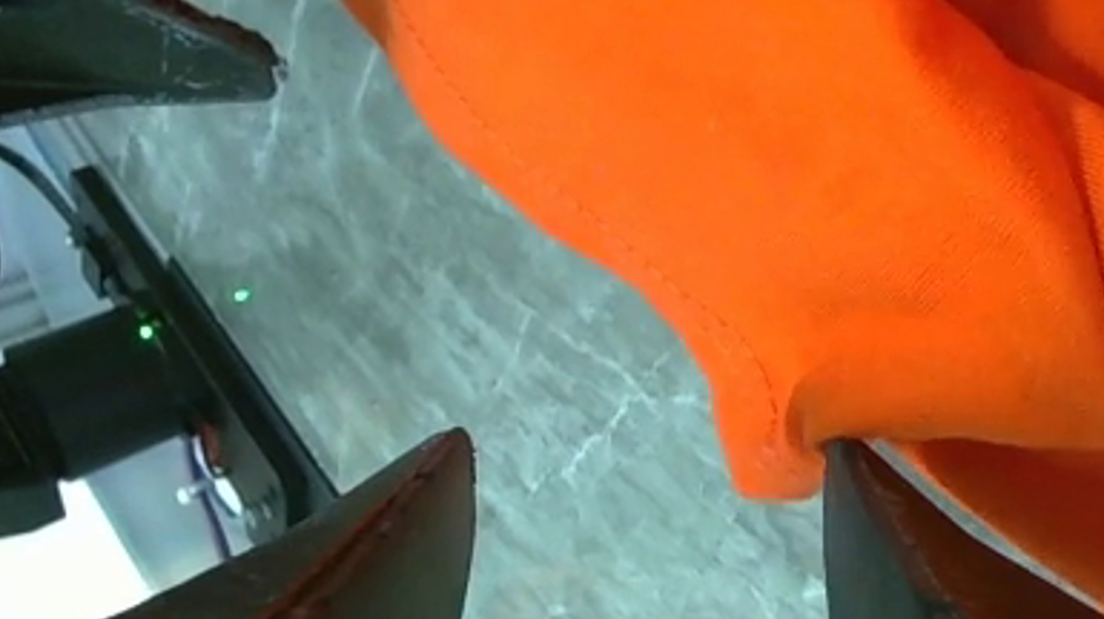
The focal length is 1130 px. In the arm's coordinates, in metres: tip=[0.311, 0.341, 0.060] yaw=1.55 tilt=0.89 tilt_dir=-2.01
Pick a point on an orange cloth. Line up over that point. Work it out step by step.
Orange cloth: at (1042, 41)
Spot straight below the gripper: (766, 394)
Error right in the picture ≈ 0.027 m
Error up in the picture ≈ 0.056 m
Picture right, in the arm's axes = (cos(yaw), sin(yaw)) = (cos(1.55), sin(1.55)) = (0.021, 1.000)
Picture up, in the arm's axes = (-sin(yaw), cos(yaw)) = (-1.000, 0.021)
Move = error right × picture right + error up × picture up = 0.027 × (0.021, 1.000) + 0.056 × (-1.000, 0.021) = (-0.055, 0.028) m
Target = tip + move = (0.311, 0.341) + (-0.055, 0.028) = (0.256, 0.369) m
Length of the move = √((-0.055)² + 0.028²) = 0.062 m
Lined up before the move (within 0.02 m)? 0.062 ≥ 0.02, so no
